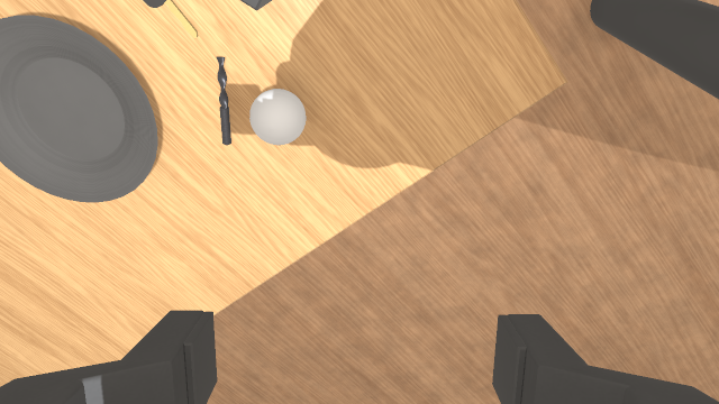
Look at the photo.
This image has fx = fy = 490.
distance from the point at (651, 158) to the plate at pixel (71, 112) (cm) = 107
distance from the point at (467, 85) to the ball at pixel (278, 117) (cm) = 15
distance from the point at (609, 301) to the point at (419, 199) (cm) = 57
